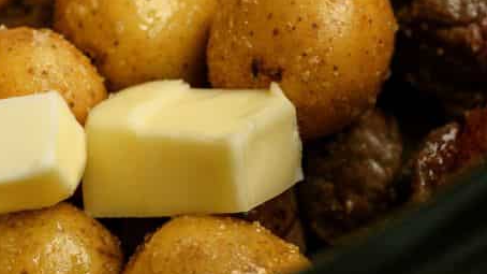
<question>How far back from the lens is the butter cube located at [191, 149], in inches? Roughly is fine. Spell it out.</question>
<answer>Seventeen inches</answer>
